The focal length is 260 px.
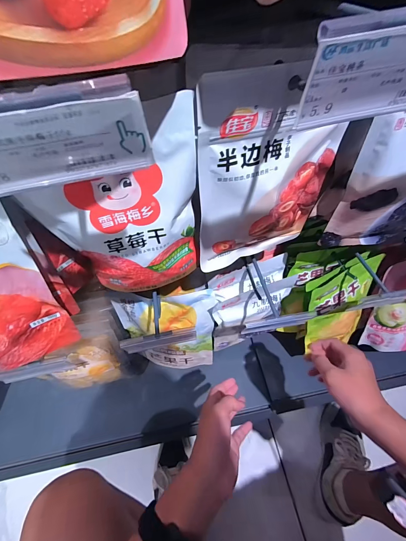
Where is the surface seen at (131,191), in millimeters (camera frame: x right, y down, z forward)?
(-64, -71, 237)

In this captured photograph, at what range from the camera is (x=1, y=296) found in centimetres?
25.8

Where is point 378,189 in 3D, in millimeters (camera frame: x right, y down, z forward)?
(195, -91, 301)

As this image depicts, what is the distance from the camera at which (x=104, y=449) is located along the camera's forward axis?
579 millimetres

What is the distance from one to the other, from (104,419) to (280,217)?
1.922 feet

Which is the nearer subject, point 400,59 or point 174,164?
point 400,59

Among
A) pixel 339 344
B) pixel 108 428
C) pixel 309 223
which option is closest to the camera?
pixel 339 344

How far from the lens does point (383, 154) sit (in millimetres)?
271

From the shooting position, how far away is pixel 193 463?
0.290m

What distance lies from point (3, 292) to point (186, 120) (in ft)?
0.774

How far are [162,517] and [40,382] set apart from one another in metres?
0.508

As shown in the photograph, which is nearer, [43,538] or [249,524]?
[43,538]

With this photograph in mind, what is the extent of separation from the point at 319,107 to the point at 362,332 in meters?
0.608

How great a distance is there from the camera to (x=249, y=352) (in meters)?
0.679

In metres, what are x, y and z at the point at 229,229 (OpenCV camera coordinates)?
(0.031, -0.049, 0.316)

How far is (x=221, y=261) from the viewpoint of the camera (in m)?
0.371

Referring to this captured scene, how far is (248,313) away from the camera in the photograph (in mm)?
500

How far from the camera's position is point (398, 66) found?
12.5 cm

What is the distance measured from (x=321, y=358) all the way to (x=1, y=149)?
0.406 m

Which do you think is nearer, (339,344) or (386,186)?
(386,186)

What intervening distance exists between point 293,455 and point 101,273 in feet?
2.380

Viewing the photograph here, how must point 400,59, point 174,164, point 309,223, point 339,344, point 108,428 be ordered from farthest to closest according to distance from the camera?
point 108,428 → point 309,223 → point 339,344 → point 174,164 → point 400,59

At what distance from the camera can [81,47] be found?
0.117m
